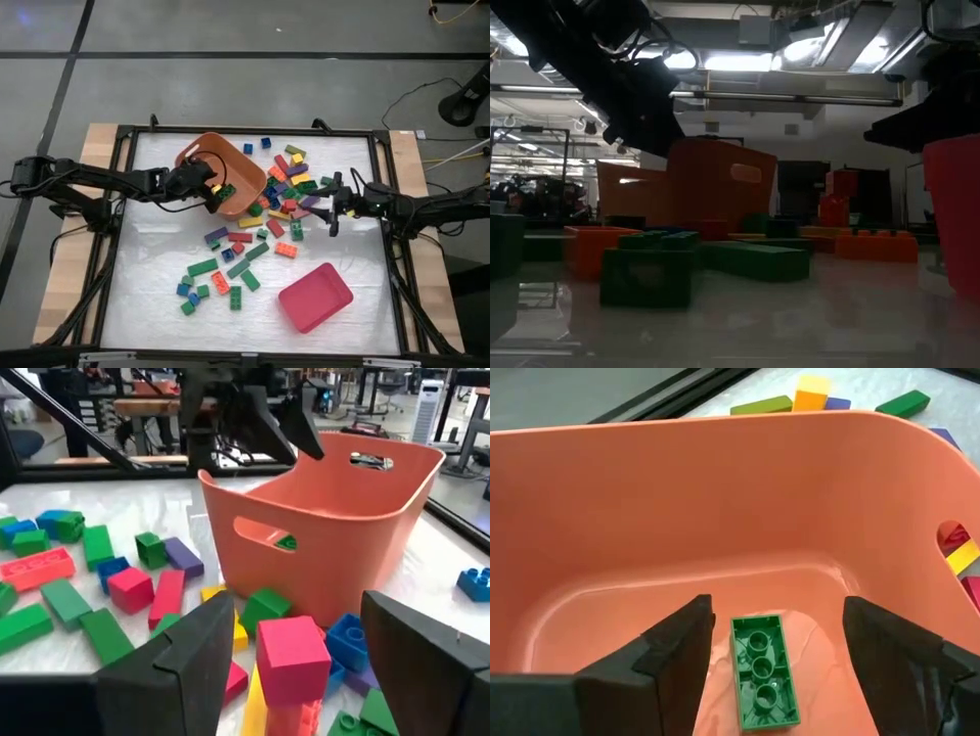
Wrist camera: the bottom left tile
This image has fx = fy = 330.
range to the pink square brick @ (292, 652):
15.5 cm
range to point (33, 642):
28.9 cm
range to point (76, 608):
30.6 cm
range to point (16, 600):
33.7 cm
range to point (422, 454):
39.9 cm
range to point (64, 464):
69.3 cm
